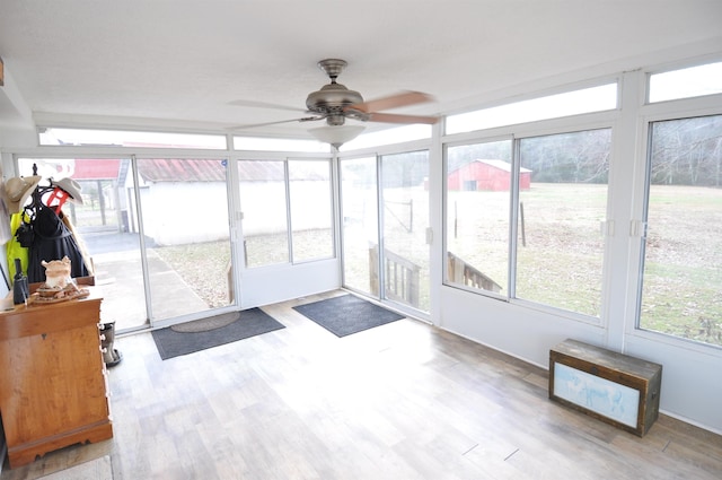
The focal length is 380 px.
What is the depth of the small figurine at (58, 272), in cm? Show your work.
Endpoints: (55, 260), (60, 289)
Physical span ≈ 20.1 cm
Span in the image = √((60 - 55)² + (289 - 260)²) = 29 px
Distance = focal length · physical span / span in the image = 380 · 20.1 / 29 = 263.4 cm
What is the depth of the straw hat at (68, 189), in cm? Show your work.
Endpoints: (52, 180), (83, 203)
Physical span ≈ 35.7 cm
Span in the image = √((83 - 52)² + (203 - 180)²) = 39 px
Distance = focal length · physical span / span in the image = 380 · 35.7 / 39 = 347.8 cm
